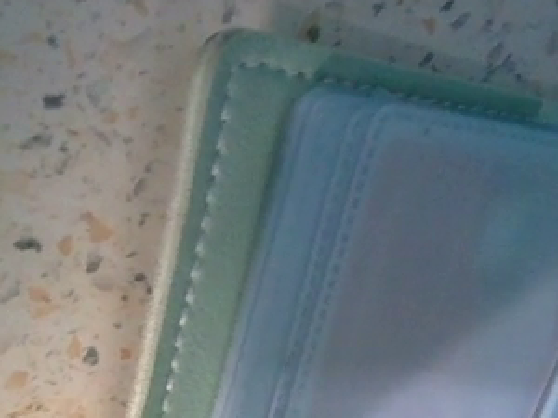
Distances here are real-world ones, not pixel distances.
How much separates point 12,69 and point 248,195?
1.25 inches

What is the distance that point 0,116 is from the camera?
7.3 cm

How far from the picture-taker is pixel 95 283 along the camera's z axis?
8.4 centimetres

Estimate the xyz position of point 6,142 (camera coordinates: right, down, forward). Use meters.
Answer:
(-0.028, -0.007, 0.074)

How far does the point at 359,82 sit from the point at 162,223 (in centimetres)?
3.1

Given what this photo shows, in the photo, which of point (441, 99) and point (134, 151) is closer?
point (134, 151)

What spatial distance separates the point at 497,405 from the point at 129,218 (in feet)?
0.253

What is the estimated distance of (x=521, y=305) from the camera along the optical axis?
0.121 m

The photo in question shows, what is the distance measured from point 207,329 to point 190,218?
15 mm

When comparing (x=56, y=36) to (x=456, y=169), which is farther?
(x=456, y=169)

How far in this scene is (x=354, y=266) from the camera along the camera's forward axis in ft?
0.327

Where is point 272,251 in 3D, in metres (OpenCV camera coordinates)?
(-0.001, 0.006, 0.094)

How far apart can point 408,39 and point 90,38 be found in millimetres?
44

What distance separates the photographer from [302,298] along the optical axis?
98 millimetres

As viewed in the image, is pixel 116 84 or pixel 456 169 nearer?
pixel 116 84

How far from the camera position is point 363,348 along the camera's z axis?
0.345 feet

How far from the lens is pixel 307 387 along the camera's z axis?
0.336 feet

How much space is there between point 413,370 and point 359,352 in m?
0.012

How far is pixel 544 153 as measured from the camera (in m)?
0.114

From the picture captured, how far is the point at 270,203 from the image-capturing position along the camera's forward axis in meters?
0.092

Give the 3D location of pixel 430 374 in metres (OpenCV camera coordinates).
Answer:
(0.024, 0.026, 0.114)
